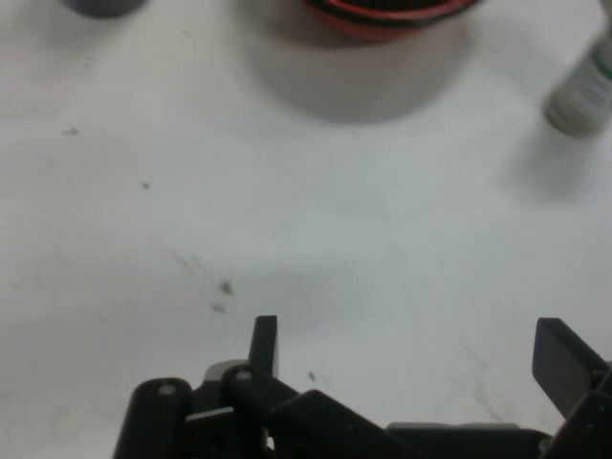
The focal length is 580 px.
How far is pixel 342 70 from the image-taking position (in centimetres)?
36.4

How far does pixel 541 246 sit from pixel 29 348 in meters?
0.286

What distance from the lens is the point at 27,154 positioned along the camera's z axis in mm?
338

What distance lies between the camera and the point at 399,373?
12.19 inches

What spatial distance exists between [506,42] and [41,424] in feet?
1.150

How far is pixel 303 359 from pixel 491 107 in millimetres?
193

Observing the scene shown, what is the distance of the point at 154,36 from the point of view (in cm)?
36.5

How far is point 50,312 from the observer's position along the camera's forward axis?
31.0cm

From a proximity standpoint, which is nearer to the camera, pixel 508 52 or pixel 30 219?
pixel 30 219

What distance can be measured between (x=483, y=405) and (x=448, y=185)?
0.410 feet

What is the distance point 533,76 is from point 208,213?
221 millimetres

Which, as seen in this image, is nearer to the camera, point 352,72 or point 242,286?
point 242,286

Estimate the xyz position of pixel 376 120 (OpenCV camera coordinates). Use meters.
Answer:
(0.043, -0.066, 0.354)

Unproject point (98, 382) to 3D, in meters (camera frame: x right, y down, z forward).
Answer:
(-0.107, 0.079, 0.299)

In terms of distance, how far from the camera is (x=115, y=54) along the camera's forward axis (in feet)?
1.180

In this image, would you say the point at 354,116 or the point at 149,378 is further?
the point at 354,116

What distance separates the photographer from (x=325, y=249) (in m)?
0.327

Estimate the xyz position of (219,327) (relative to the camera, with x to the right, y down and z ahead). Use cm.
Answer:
(-4.7, 5.3, 31.1)

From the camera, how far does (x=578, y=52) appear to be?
376 mm

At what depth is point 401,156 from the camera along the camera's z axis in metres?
0.347

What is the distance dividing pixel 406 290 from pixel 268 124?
0.129m
